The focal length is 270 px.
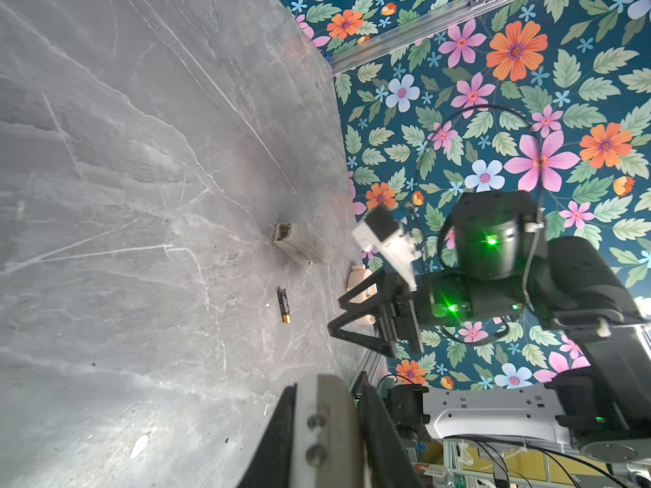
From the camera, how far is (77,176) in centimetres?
18.9

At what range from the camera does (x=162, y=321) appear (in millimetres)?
227

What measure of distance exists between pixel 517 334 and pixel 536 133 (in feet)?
1.52

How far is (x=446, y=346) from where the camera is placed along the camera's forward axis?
2.497ft

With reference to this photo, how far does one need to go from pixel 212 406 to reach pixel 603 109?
2.871 feet

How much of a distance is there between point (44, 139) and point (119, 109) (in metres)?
0.06

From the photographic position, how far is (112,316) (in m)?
0.20

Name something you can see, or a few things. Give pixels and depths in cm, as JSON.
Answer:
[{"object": "cream stepped block", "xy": [298, 249], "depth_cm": 40.1}]

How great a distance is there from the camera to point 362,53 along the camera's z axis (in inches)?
28.86

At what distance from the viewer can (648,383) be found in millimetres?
260

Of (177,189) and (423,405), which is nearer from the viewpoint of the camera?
(177,189)

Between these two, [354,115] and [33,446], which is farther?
[354,115]

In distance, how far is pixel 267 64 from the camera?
1.436 feet

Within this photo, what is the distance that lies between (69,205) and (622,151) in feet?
2.97

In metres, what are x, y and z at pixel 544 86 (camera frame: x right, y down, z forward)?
(0.500, -0.335, 0.608)

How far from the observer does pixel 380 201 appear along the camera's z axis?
0.80m

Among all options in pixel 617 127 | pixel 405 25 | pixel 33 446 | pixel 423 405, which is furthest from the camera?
pixel 405 25

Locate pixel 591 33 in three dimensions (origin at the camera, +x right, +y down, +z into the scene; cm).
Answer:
(56.5, -41.7, 56.6)
